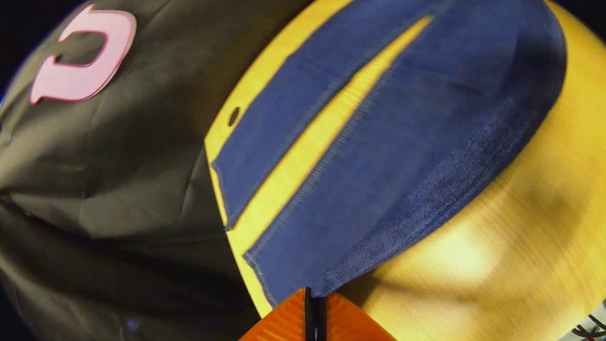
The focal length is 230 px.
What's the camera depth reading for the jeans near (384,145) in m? 0.184 metres.
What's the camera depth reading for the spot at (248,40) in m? 0.451 metres.
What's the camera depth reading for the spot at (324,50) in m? 0.299 metres.
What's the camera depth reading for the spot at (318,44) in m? 0.319 metres.
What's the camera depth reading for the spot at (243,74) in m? 0.513 metres.
